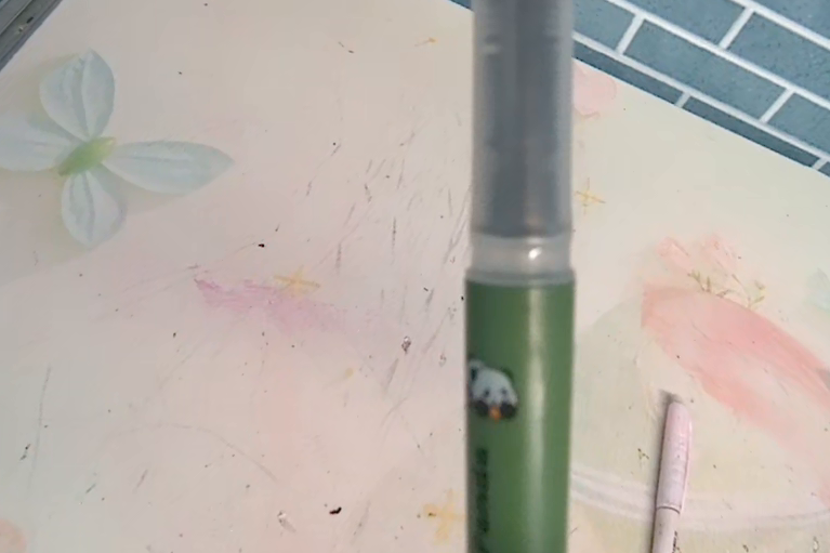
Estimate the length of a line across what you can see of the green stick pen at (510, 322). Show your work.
Real size: about 1.1 cm
Opposite edges: (466, 322), (572, 322)
Size in pixels = 572 - 466 = 106 px
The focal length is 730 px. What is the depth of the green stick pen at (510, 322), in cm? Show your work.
Depth = focal length * real size / size in pixels = 730 * 1.1 / 106 = 7.6 cm
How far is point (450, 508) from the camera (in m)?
0.355
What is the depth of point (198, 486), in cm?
32.3
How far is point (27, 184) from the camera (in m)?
0.363
